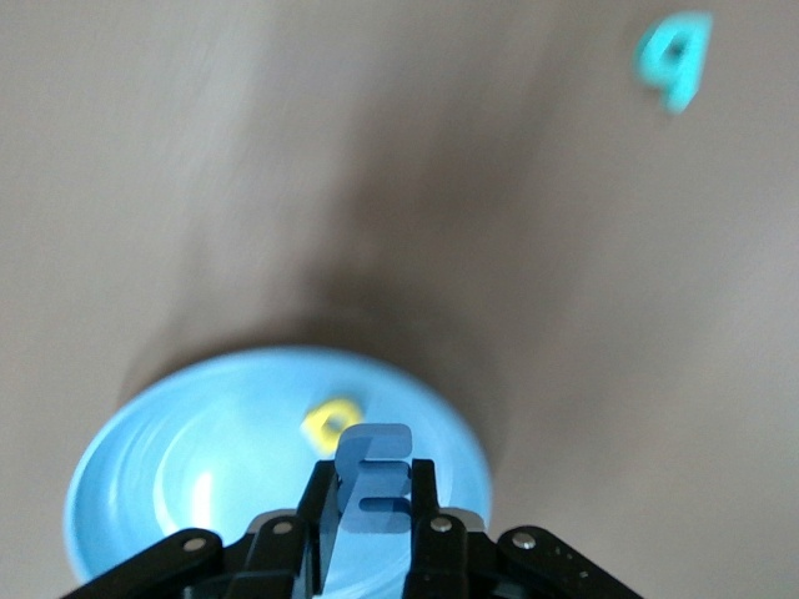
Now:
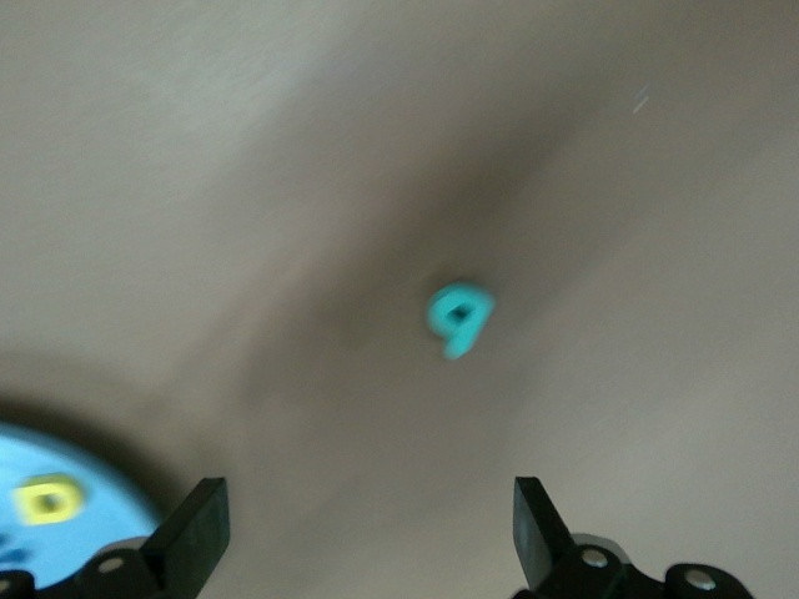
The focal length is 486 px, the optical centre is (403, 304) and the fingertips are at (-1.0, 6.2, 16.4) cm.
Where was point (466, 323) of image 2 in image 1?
[685, 59]
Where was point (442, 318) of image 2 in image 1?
[656, 64]
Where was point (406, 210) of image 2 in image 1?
out of view
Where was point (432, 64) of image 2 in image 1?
out of view
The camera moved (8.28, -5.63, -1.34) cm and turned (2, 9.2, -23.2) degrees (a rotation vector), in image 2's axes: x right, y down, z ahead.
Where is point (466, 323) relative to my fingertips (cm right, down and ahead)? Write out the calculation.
Match in image 1: (685, 59)
Lens distortion: small
With the camera's turn undone = (685, 59) rotated by (-2, -9.2, 23.2) degrees = (649, 202)
Shift in x = 649 - 466 = 183 px
Pixels from centre = 649 - 403 = 246 px
Depth = (focal length * move right - pixels from centre * move ahead) / shift = (486 * 8.28 - 246 * (-1.34)) / 183 = (4024.08 - (-329.64)) / 183 = 4353.72 / 183 = 23.8 cm
Right of the camera = (x - centre x) * depth / focal length = (466 - 403) * 23.8 / 486 = 3.1 cm
Down from the camera = (y - centre y) * depth / focal length = (323 - 304) * 23.8 / 486 = 0.9 cm
Offset = (right, down, depth) - fingertips = (3.1, 0.9, 23.8) - (-1.0, 6.2, 16.4) = (4.1, -5.3, 7.4) cm
Would closing now pinch that exact spot? no
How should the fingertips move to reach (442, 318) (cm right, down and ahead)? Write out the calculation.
Match in image 1: (656, 64)
Lens distortion: small
With the camera's turn undone = (656, 64) rotated by (-2, -9.2, 23.2) degrees = (625, 195)
Shift in x = 625 - 442 = 183 px
Pixels from centre = 625 - 403 = 222 px
Depth = (focal length * move right - pixels from centre * move ahead) / shift = (486 * 8.28 - 222 * (-1.34)) / 183 = (4024.08 - (-297.48)) / 183 = 4321.56 / 183 = 23.6 cm
Right of the camera = (x - centre x) * depth / focal length = (442 - 403) * 23.6 / 486 = 1.9 cm
Down from the camera = (y - centre y) * depth / focal length = (318 - 304) * 23.6 / 486 = 0.7 cm
Offset = (right, down, depth) - fingertips = (1.9, 0.7, 23.6) - (-1.0, 6.2, 16.4) = (2.9, -5.5, 7.2) cm
Would closing now pinch that exact spot? no
